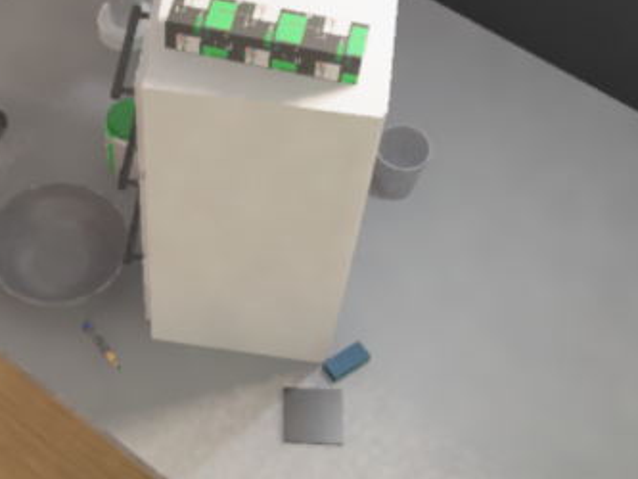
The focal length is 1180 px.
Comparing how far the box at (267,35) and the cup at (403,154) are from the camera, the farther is the cup.
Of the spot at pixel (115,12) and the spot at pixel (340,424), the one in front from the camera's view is the spot at pixel (340,424).
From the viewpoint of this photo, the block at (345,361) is 1.56 m away.
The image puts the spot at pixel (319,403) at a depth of 1.53 m.
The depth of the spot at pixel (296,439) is 1.50 m.
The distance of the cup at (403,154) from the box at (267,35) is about 0.62 m.
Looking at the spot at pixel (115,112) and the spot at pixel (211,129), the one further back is the spot at pixel (115,112).
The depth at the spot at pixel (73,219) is 1.64 m.
